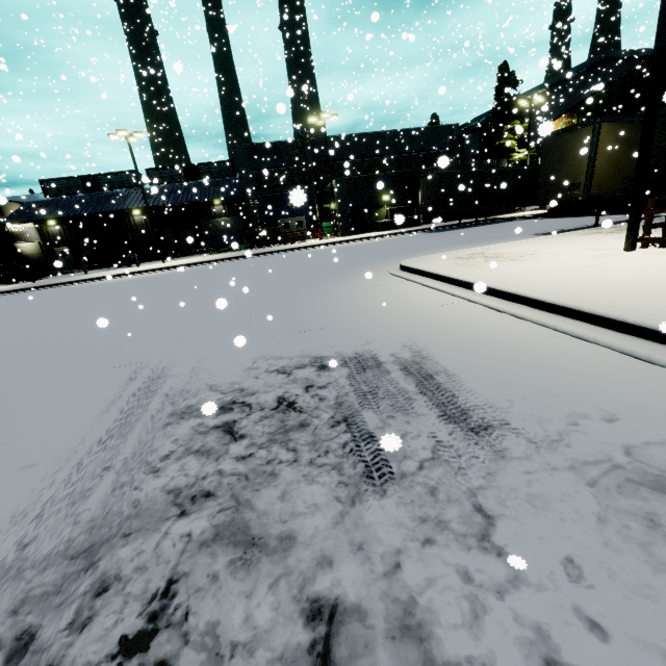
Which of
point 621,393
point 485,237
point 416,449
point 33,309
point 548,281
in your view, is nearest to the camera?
point 416,449

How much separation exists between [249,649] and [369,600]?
25.8 inches

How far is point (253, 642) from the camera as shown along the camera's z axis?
1711 mm

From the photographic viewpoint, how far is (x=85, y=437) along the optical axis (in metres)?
3.82

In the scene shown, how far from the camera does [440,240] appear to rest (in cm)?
1916

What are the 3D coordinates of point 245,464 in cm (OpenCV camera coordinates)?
(-80, 120, 303)

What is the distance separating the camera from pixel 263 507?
2.54 meters

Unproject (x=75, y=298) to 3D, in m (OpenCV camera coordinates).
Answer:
(-12.53, -1.70, 16.20)

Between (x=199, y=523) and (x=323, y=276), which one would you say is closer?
(x=199, y=523)

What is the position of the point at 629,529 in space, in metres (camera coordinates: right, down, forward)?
(1.80, 1.19, 2.02)

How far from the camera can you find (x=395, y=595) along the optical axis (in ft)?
6.02

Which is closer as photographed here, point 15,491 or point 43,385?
point 15,491

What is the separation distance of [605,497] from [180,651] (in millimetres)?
2724

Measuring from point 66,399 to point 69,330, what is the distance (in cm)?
583

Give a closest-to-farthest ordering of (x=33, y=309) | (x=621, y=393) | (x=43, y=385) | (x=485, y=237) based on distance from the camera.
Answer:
(x=621, y=393)
(x=43, y=385)
(x=33, y=309)
(x=485, y=237)

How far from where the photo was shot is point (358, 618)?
1.75 meters

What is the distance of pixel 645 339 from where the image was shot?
4.13 m

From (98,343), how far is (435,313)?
7.52 m

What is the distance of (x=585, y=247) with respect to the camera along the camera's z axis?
974cm

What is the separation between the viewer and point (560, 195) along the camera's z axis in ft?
44.5

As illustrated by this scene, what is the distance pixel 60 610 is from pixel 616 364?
537cm

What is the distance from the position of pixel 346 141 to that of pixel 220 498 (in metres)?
40.1
